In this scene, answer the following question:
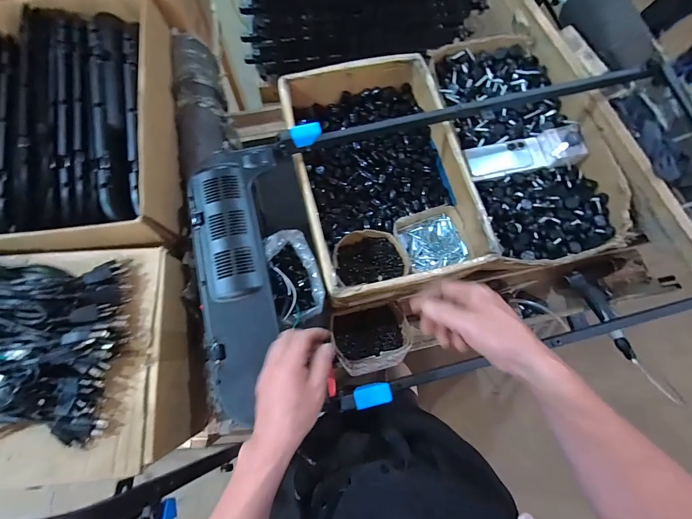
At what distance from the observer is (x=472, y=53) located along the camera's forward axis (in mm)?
860

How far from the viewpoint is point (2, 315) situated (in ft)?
1.556

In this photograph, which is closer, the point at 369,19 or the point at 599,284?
the point at 599,284

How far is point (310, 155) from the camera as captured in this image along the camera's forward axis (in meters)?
0.825

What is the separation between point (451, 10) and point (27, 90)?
5.872 ft

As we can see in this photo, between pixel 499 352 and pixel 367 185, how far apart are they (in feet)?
1.825

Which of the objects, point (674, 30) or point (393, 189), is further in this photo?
point (674, 30)

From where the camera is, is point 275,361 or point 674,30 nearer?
point 275,361

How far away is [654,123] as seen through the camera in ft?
2.573

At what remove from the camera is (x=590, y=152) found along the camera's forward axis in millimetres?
817

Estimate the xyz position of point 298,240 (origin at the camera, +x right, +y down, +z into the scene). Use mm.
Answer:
(-96, -38, 656)

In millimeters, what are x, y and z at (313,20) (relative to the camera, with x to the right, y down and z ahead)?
(-167, -1202, 1615)

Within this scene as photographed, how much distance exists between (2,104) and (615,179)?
130.3 centimetres

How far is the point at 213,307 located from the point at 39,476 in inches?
13.34

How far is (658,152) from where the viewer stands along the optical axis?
2.403 ft

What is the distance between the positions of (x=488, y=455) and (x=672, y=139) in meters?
1.195

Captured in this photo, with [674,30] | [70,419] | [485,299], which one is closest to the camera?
[485,299]

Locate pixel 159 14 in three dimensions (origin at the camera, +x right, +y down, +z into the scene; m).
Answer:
(-0.416, -0.546, 0.705)

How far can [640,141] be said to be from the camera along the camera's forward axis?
0.765 metres

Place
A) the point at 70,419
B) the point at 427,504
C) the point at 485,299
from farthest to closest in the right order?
the point at 70,419 > the point at 485,299 > the point at 427,504

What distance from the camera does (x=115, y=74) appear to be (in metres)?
0.614

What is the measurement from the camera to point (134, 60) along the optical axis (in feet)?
2.064

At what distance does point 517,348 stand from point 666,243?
695 millimetres
